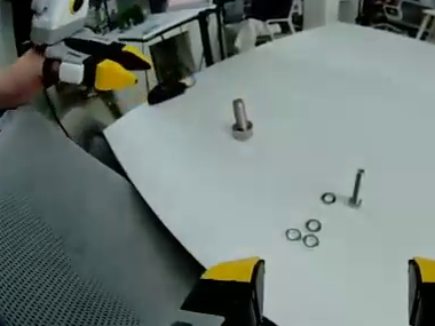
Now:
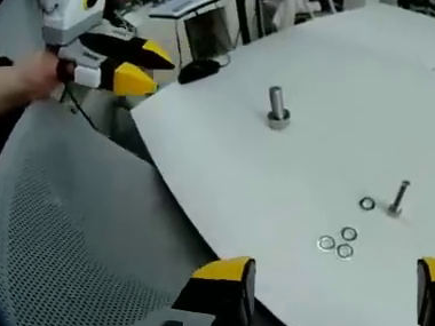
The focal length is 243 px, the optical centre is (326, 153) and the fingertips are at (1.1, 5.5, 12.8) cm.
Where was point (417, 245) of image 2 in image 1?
[381, 232]
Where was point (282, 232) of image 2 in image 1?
[250, 228]
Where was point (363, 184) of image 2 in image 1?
[324, 181]
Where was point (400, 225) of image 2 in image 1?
[361, 215]
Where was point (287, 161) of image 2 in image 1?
[252, 166]
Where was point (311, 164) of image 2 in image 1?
[275, 167]
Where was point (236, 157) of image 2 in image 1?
[204, 166]
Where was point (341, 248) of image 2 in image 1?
[306, 238]
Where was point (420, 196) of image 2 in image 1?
[379, 188]
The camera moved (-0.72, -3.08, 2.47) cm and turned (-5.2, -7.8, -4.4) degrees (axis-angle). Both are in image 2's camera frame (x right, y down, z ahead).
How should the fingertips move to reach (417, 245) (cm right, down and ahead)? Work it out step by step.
Match in image 1: (381, 232)
Lens distortion: too large to triangulate
Depth by eye ≈ 25.0 cm
Right of the camera ≈ 10.4 cm
Down from the camera ≈ 10.5 cm
From the fingertips = (right, down, depth) − fingertips = (10.4, 10.5, 25.0) − (1.1, 5.5, 12.8) = (9.3, 5.0, 12.2) cm
Would closing now pinch that exact spot? no
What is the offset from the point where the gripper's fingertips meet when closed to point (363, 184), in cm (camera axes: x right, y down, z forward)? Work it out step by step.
Match in image 1: (324, 181)
Lens distortion: small
Corrected for the turn = (324, 181) rotated by (5.2, 7.8, 4.4) degrees = (356, 160)
Shift in y = 160 − 184 = -24 px
Pixels from centre = 160 − 153 = 7 px
Depth = (focal length × move down − pixels from centre × move ahead) ÷ shift = (243 × (-3.08) − 7 × 2.47) ÷ (-24) = (-748.44 − 17.29) ÷ (-24) = -765.73 ÷ (-24) = 31.9 cm
Right of the camera = (x − centre x) × depth ÷ focal length = (363 − 326) × 31.9 ÷ 243 = 4.9 cm
Down from the camera = (y − centre y) × depth ÷ focal length = (184 − 153) × 31.9 ÷ 243 = 4.1 cm
From the fingertips = (right, down, depth) − fingertips = (4.9, 4.1, 31.9) − (1.1, 5.5, 12.8) = (3.8, -1.4, 19.1) cm
Would closing now pinch that exact spot? no
